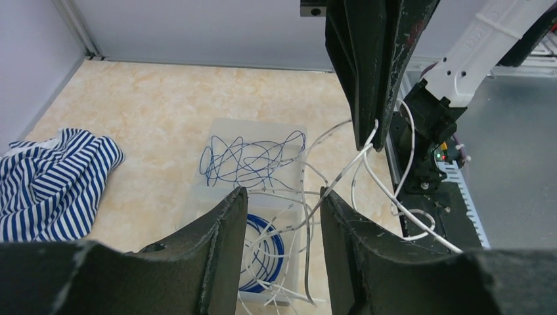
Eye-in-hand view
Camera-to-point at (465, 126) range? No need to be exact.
60cm
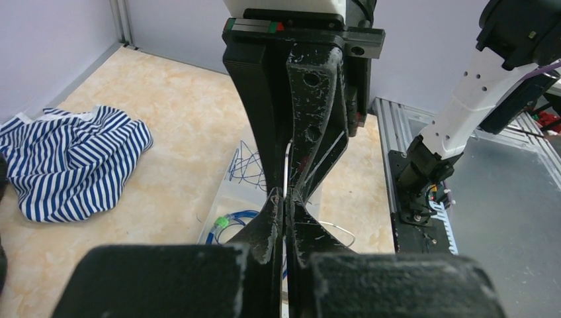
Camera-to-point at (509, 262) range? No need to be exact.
57cm
